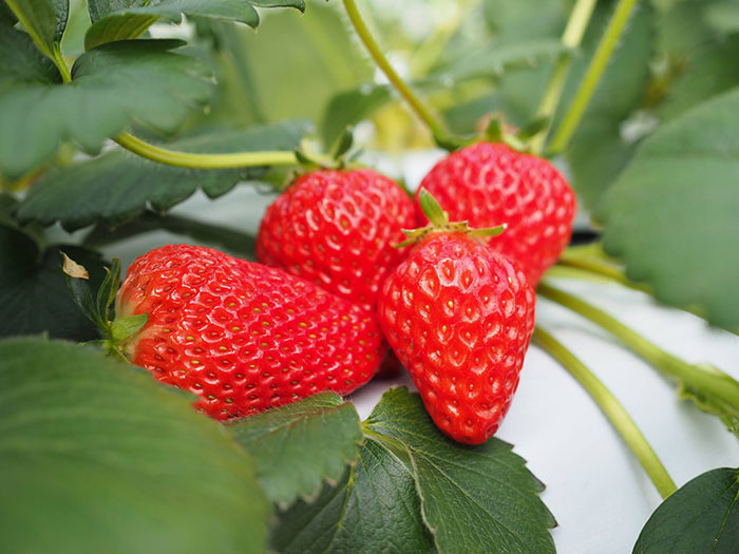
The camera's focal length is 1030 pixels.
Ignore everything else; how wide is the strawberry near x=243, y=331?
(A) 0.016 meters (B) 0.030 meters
B
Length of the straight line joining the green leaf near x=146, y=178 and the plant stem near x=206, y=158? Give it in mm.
16 millimeters
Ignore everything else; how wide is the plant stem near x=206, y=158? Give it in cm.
0.3 centimeters
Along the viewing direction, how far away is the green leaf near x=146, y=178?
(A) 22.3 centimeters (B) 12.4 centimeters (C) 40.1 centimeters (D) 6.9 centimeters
A
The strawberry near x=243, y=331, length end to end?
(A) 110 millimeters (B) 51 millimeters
B
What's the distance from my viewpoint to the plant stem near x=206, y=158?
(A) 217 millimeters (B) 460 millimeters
A
